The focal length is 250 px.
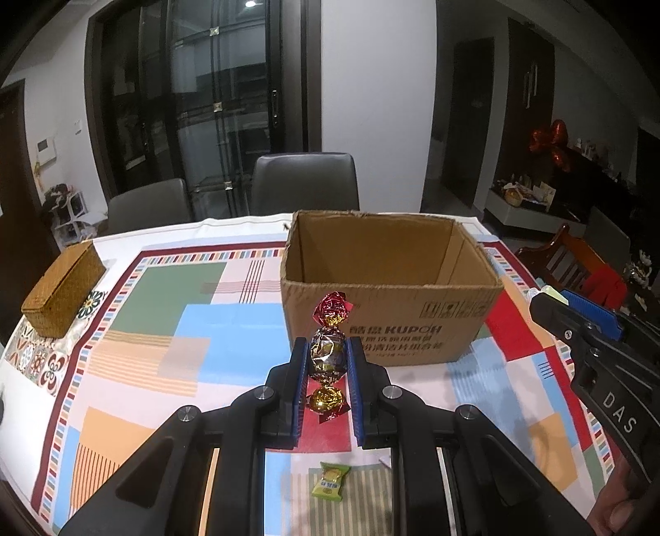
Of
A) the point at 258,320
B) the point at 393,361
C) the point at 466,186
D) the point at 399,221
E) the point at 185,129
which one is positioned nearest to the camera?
the point at 393,361

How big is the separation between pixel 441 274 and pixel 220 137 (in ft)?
4.731

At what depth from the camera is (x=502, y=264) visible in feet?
1.672

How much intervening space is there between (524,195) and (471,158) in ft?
3.083

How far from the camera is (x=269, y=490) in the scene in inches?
7.83

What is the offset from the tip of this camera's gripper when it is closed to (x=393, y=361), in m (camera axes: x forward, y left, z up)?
(0.179, -0.086, -0.070)

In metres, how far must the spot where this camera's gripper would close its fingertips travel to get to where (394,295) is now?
0.116

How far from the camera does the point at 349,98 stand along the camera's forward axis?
1033 millimetres

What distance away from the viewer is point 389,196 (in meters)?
1.401

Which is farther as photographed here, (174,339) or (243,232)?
(243,232)

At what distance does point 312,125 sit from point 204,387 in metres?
1.269

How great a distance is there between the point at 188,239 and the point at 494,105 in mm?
2833

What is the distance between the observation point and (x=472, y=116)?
2.158 metres

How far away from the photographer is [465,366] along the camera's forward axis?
0.314 meters

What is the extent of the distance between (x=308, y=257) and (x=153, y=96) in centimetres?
166.8

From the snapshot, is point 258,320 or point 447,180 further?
point 447,180

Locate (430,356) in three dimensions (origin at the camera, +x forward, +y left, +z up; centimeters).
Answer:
(30.4, -13.6, -10.0)

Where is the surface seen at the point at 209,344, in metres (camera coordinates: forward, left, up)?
(0.347, 0.178, -0.098)

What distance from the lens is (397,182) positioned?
1346 mm

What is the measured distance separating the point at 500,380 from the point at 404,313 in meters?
0.217

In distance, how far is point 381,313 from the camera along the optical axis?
243 millimetres

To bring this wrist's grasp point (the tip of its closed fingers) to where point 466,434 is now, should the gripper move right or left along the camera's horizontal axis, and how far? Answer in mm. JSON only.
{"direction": "right", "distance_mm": 39}

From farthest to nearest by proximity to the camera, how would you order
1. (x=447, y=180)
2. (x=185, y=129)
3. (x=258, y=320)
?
(x=447, y=180) > (x=185, y=129) > (x=258, y=320)

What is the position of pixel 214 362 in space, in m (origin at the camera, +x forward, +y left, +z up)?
(0.325, 0.161, -0.118)

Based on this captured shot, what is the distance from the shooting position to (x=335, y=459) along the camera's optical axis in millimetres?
231

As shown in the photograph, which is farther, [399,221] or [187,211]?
[187,211]

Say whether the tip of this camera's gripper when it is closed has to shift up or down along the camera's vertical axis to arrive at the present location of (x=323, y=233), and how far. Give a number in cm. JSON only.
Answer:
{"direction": "up", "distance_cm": 10.0}
